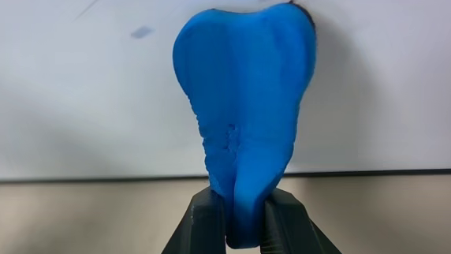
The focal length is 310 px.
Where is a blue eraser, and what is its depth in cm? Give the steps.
Pixel: (244, 66)
Edges: (241, 13), (260, 240)
Span in pixels = √((260 - 241)² + (240 - 13)²) = 228 px
Actual span ≈ 6.0 cm
Depth = focal length × actual span / span in pixels = 310 × 6.0 / 228 = 8.2 cm
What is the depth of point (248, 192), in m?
0.084
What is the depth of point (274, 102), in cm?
7.9
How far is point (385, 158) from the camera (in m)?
0.133
